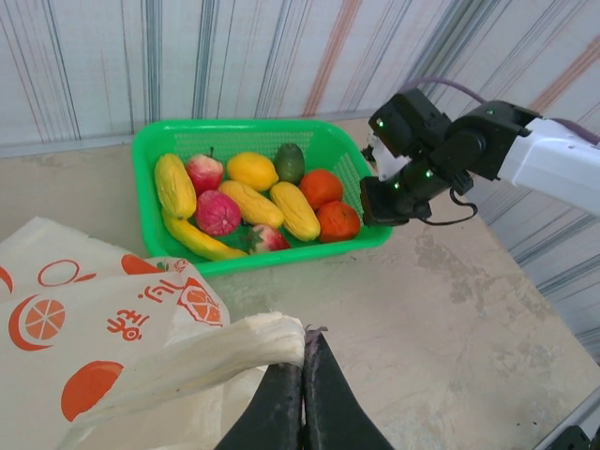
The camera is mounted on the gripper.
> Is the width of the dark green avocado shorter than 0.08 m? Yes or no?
yes
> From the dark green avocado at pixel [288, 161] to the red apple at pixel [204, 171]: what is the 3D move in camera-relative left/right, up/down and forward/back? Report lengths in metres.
left 0.13 m, down 0.02 m, back 0.06 m
